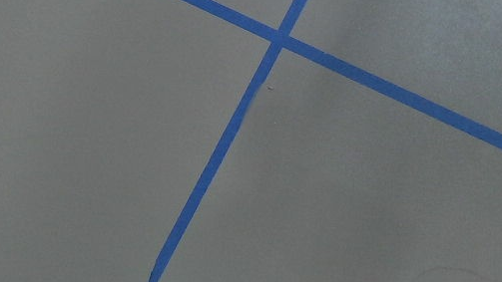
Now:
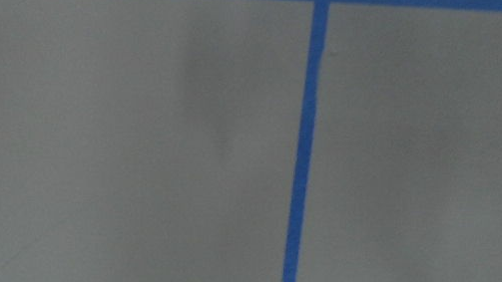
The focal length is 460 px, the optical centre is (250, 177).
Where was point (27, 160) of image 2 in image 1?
[11, 66]
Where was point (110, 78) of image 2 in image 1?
[115, 19]
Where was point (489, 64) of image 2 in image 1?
[436, 121]
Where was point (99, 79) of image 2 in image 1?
[105, 17]
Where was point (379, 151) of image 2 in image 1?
[324, 163]
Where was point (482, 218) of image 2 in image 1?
[389, 248]
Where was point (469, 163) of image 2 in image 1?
[393, 198]
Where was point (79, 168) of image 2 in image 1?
[57, 89]
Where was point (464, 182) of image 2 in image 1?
[384, 212]
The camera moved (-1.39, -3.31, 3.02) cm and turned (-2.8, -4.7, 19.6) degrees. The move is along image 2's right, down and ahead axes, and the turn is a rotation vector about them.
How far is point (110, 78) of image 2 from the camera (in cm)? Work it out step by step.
Match in image 1: (115, 19)
Lens distortion: small
Corrected for the turn = (115, 19) rotated by (2.8, 4.7, -19.6) degrees = (105, 46)
Parallax in y = 46 - 78 = -32 px
Pixels from centre = 46 - 177 = -131 px
Depth = (focal length × move down - pixels from centre × move ahead) / parallax = (460 × (-3.31) - (-131) × 3.02) / (-32) = (-1522.6 - (-395.62)) / (-32) = -1126.98 / (-32) = 35.2 cm
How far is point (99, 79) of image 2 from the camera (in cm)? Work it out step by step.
Match in image 1: (105, 17)
Lens distortion: small
Corrected for the turn = (105, 17) rotated by (2.8, 4.7, -19.6) degrees = (95, 48)
Parallax in y = 48 - 79 = -31 px
Pixels from centre = 48 - 177 = -129 px
Depth = (focal length × move down - pixels from centre × move ahead) / parallax = (460 × (-3.31) - (-129) × 3.02) / (-31) = (-1522.6 - (-389.58)) / (-31) = -1133.02 / (-31) = 36.5 cm
